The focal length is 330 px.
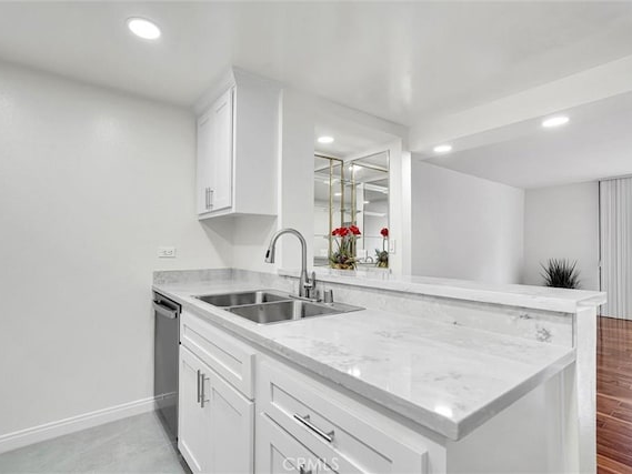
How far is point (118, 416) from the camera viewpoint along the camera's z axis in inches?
86.5

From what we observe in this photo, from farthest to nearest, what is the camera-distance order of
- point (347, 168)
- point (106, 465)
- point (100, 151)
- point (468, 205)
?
1. point (468, 205)
2. point (347, 168)
3. point (100, 151)
4. point (106, 465)

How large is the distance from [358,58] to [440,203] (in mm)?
2971

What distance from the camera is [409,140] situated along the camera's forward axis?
3.12 m

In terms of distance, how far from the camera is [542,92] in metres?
2.23

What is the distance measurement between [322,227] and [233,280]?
1388 millimetres

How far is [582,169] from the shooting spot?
5.03 m

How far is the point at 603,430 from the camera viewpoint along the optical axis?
2.29 m

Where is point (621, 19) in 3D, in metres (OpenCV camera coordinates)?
(1.45, -1.04, 1.61)

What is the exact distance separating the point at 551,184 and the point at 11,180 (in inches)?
305

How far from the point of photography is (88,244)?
214cm

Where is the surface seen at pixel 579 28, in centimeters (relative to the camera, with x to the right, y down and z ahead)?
(131, -104, 168)

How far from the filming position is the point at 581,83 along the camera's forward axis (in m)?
2.06

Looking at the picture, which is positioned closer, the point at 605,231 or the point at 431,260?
the point at 431,260

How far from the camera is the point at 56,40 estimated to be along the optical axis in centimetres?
170

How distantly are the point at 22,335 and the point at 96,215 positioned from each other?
831 mm

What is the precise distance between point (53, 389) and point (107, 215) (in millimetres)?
1138

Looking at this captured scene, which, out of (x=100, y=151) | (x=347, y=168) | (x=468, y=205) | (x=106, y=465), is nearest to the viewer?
(x=106, y=465)

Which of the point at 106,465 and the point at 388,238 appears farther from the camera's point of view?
the point at 388,238

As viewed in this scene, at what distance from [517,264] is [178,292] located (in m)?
6.60

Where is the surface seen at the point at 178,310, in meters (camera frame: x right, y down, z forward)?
(-0.79, 0.42, 1.86)

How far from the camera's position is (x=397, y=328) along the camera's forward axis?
49.6 inches

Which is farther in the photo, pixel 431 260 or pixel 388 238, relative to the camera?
pixel 431 260
